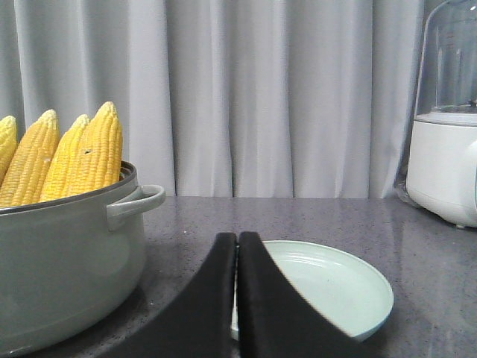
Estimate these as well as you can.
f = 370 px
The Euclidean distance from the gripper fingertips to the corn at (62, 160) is thirty-six centimetres.
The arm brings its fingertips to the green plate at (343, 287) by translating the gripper eleven centimetres to the right, nineteen centimetres down and twenty-two centimetres forward.
